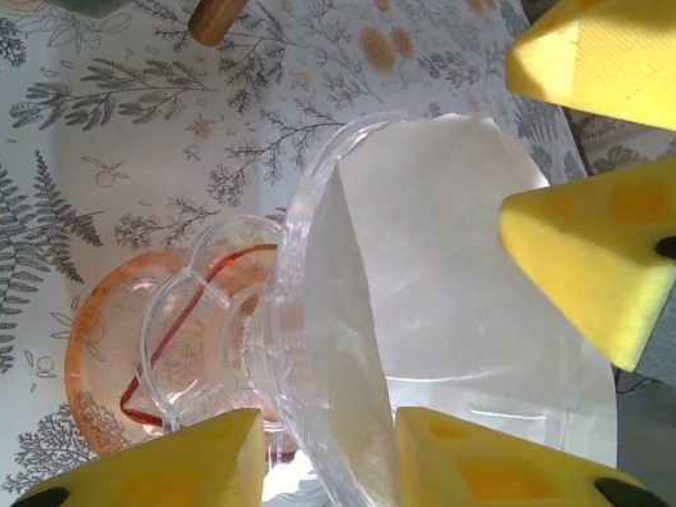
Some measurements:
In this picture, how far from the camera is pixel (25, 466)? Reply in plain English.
Close to 189 mm.
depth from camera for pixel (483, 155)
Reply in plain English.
Estimated at 136 mm.
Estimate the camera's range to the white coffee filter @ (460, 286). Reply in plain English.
I'd estimate 155 mm.
